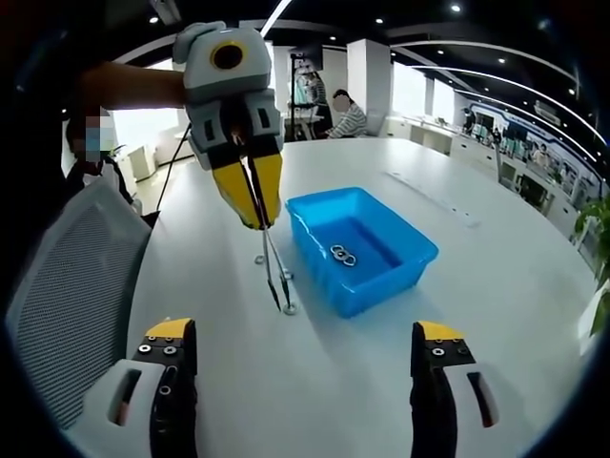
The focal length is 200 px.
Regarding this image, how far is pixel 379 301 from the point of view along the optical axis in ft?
0.620

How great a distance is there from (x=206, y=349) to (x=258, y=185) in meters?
0.157

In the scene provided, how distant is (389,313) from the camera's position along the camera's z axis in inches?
7.21

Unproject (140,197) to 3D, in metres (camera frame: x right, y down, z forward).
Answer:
(-2.520, -0.553, 2.256)

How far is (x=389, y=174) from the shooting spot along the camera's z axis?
49.9 cm

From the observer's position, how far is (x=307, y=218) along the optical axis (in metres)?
0.288

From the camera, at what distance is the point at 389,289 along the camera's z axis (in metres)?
0.178

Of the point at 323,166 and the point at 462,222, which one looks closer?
the point at 462,222

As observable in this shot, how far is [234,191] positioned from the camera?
0.121 m

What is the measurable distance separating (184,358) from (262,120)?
166mm

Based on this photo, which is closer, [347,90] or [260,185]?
[260,185]

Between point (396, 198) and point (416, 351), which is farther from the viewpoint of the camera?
point (396, 198)

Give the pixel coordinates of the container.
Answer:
[400,259]

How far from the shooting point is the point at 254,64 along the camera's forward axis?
11.8cm

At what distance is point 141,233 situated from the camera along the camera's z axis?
28.7cm

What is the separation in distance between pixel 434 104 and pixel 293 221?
622.7 centimetres

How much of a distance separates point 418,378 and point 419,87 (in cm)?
591.0

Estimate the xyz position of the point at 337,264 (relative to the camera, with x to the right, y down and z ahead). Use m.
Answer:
(0.038, 0.038, 0.239)
